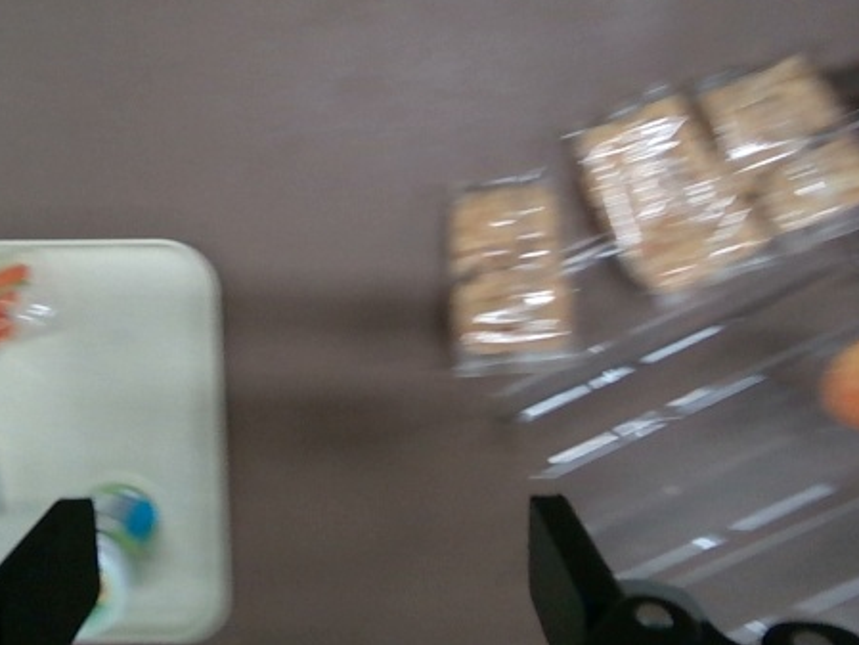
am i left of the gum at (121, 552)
no
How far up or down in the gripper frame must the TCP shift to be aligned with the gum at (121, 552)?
down by 17.6 cm
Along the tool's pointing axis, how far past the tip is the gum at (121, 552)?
28.7 cm
